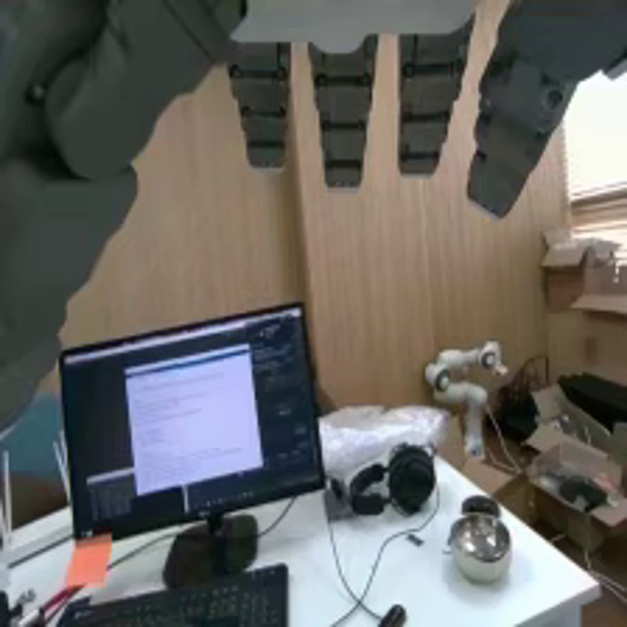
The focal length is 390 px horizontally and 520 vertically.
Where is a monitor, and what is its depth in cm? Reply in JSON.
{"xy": [205, 421], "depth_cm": 85.3}
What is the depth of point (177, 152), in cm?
242.7
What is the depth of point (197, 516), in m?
0.837
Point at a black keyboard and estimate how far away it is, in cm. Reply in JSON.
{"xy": [256, 597], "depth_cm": 71.5}
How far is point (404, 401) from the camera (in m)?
2.664
